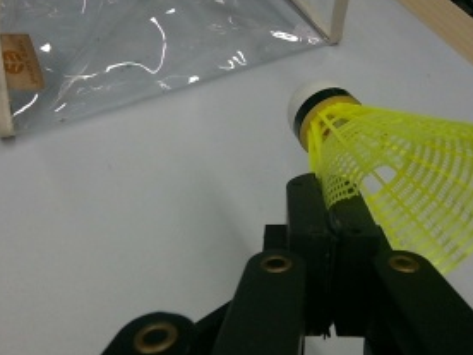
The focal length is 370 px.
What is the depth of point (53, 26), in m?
0.267
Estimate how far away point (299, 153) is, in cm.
24.2
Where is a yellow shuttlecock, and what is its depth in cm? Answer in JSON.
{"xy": [432, 168], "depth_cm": 11.0}
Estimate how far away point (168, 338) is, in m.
0.057
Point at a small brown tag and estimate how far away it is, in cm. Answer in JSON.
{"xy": [24, 76], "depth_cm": 21.4}
